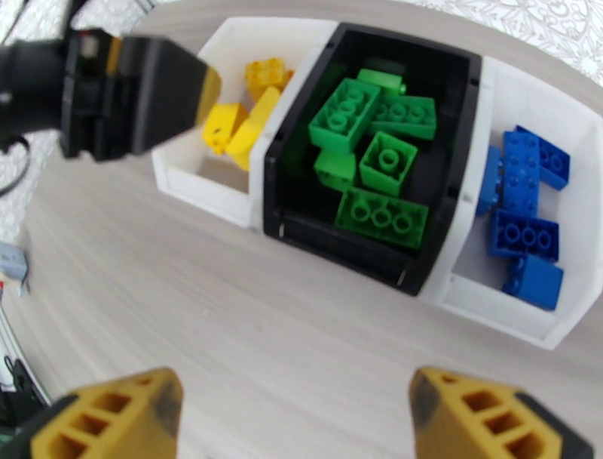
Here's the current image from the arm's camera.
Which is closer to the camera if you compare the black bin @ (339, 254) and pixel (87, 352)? The black bin @ (339, 254).
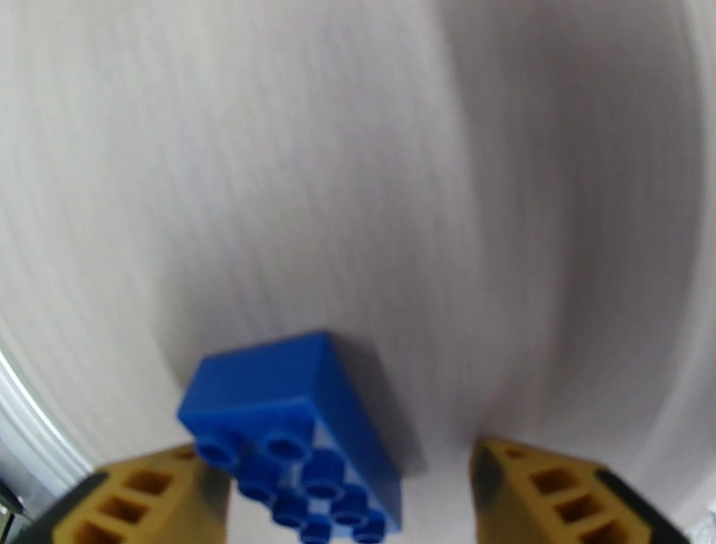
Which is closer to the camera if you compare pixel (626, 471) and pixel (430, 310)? Pixel (430, 310).
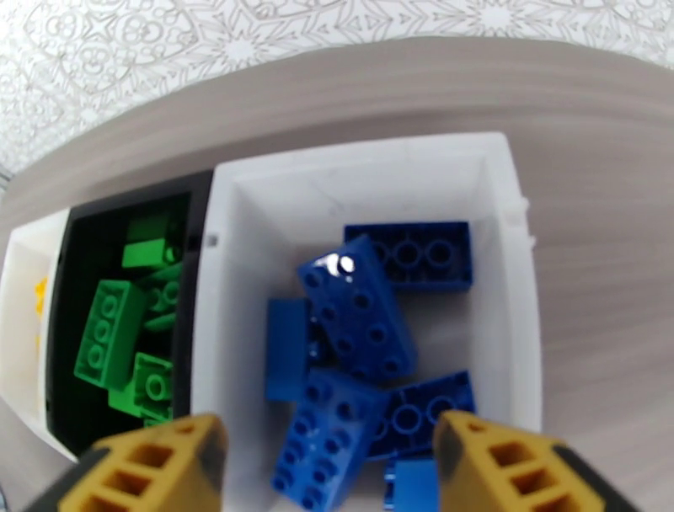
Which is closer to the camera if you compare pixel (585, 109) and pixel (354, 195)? Pixel (354, 195).
